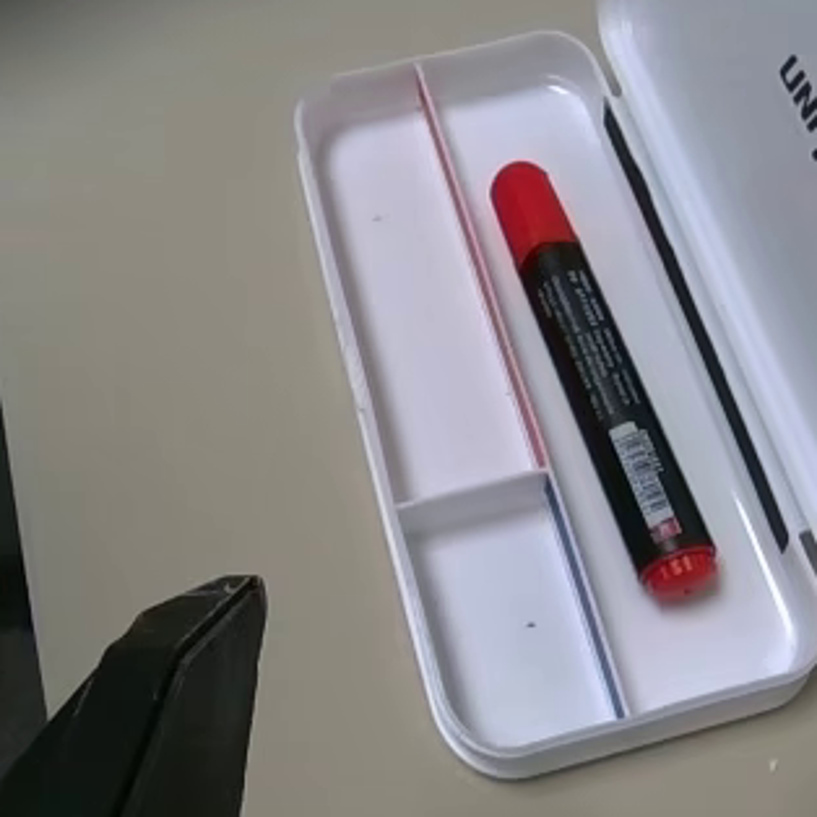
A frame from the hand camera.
At what distance from the camera does the red marker located at (602, 373) appear? [meters] No need to be exact. It's roughly 0.24 m from the lens.
is the red marker located at (602, 373) thinner than 0.03 m across Yes.
